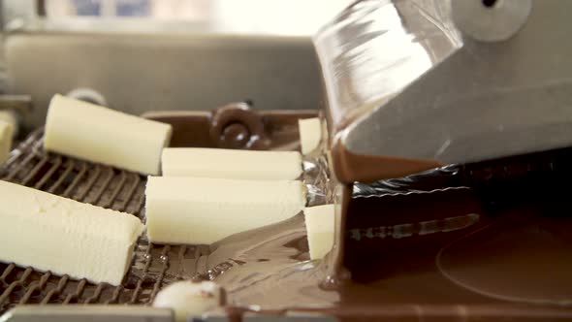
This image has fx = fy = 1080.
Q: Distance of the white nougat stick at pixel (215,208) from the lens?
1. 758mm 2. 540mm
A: 2. 540mm
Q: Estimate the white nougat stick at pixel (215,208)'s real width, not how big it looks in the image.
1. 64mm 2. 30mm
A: 2. 30mm
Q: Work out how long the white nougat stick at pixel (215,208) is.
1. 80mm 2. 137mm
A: 1. 80mm
